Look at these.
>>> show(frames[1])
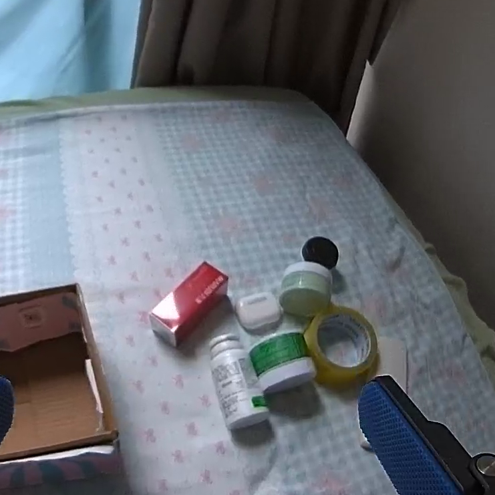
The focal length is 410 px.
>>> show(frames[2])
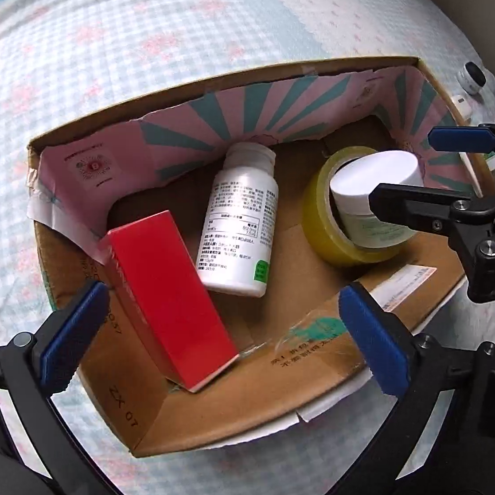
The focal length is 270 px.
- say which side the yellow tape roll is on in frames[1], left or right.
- right
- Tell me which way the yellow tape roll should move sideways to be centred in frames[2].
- left
